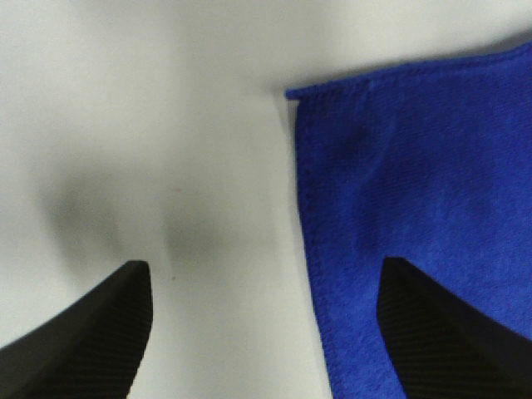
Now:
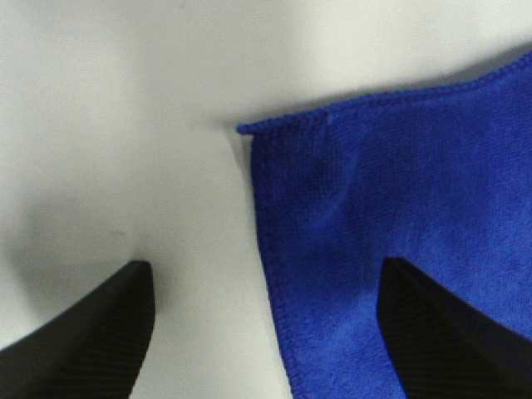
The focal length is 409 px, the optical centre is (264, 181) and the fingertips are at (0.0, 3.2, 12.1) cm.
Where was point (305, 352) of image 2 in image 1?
[337, 310]
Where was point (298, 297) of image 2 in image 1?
[333, 255]
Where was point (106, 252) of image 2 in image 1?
[155, 210]
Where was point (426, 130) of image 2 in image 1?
[461, 100]
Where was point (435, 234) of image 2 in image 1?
[465, 201]
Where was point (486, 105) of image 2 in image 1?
[521, 77]
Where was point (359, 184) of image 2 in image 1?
[395, 151]
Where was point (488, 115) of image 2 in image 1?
[522, 86]
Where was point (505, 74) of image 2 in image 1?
out of view
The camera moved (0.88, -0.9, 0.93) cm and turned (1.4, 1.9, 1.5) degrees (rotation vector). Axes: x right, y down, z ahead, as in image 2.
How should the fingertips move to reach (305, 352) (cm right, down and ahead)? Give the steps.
Same point in image 1: (337, 310)
Lens distortion: small
Without the rotation = (337, 310) rotated by (-1.4, -1.9, -1.5) degrees = (327, 319)
Shift in y = 319 - 352 = -33 px
Pixels from centre = 319 - 181 = 138 px
Depth = (focal length * move down - pixels from centre * move ahead) / shift = (409 * (-0.9) - 138 * 0.93) / (-33) = (-368.1 - 128.34) / (-33) = -496.44 / (-33) = 15.0 cm
Right of the camera = (x - centre x) * depth / focal length = (305 - 264) * 15.0 / 409 = 1.5 cm
Down from the camera = (y - centre y) * depth / focal length = (352 - 181) * 15.0 / 409 = 6.3 cm
Offset = (right, down, depth) - fingertips = (1.5, 6.3, 15.0) - (0.0, 3.2, 12.1) = (1.5, 3.1, 2.9) cm
Between the fingers? no
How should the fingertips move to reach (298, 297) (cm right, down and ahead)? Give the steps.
Same point in image 1: (333, 255)
Lens distortion: small
Without the rotation = (333, 255) rotated by (-1.4, -1.9, -1.5) degrees = (321, 263)
Shift in y = 263 - 297 = -34 px
Pixels from centre = 263 - 181 = 82 px
Depth = (focal length * move down - pixels from centre * move ahead) / shift = (409 * (-0.9) - 82 * 0.93) / (-34) = (-368.1 - 76.26) / (-34) = -444.36 / (-34) = 13.1 cm
Right of the camera = (x - centre x) * depth / focal length = (298 - 264) * 13.1 / 409 = 1.1 cm
Down from the camera = (y - centre y) * depth / focal length = (297 - 181) * 13.1 / 409 = 3.7 cm
Offset = (right, down, depth) - fingertips = (1.1, 3.7, 13.1) - (0.0, 3.2, 12.1) = (1.1, 0.5, 1.0) cm
Between the fingers? maybe
